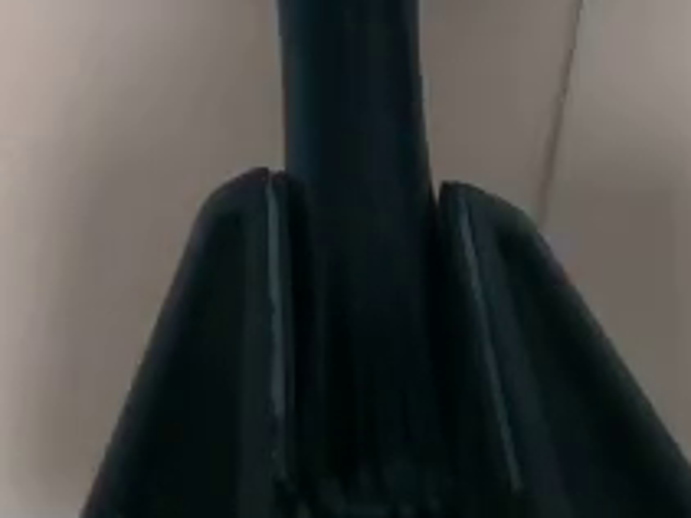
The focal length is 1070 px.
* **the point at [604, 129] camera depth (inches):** 7.3
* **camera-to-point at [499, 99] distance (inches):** 7.3
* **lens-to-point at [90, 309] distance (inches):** 7.0
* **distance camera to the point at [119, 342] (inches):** 6.9
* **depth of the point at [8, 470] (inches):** 6.7
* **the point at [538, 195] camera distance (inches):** 7.1
